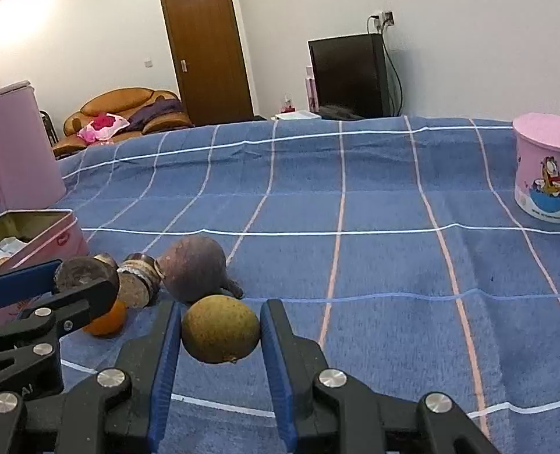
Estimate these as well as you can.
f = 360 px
Operator: Report the depth value at the point located at (220, 330).
Robot: 11 centimeters
Operator: Of the spot at (140, 222) and the spot at (16, 36), which lies nearer to the camera?
Robot: the spot at (140, 222)
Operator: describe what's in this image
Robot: A gripper holds a round yellow-brown fruit over a table with a blue checked cloth, with other round items and pink containers nearby and a sofa, door and dark screen in the background.
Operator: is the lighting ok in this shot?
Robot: Yes, the room is well lit, though the wall at the top left is quite bright.
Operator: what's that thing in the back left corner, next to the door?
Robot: It's a brown sofa with some cloth or cushions on it.
